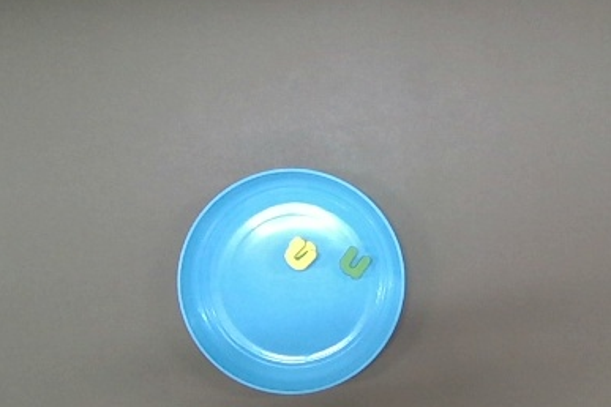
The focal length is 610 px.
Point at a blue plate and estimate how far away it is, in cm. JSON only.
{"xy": [286, 324], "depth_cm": 55.0}
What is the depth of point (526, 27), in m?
0.568
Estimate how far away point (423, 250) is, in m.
0.564
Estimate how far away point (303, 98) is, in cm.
55.8
